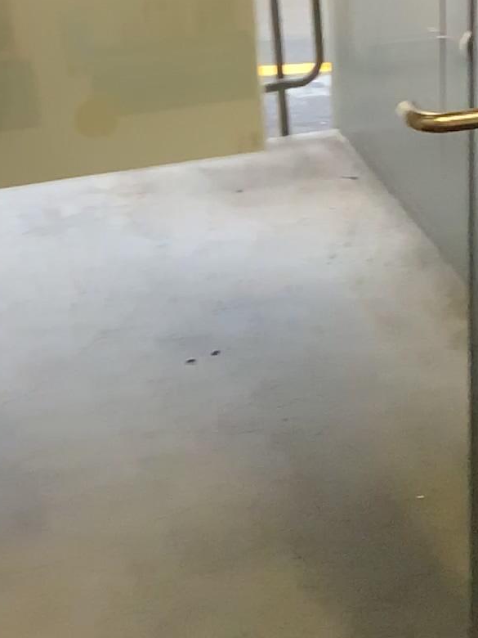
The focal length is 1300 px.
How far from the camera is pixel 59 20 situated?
4.00ft

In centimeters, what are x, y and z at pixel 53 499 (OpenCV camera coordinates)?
(-34, 33, 251)

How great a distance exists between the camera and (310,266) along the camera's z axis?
126 inches

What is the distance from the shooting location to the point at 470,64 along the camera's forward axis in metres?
1.74

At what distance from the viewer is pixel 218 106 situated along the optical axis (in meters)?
1.28

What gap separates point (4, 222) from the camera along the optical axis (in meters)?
3.51

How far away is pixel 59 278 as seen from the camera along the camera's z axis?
323 centimetres

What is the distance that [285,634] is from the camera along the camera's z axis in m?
2.16

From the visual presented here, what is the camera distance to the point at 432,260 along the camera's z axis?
3160 mm

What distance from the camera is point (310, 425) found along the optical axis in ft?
8.68
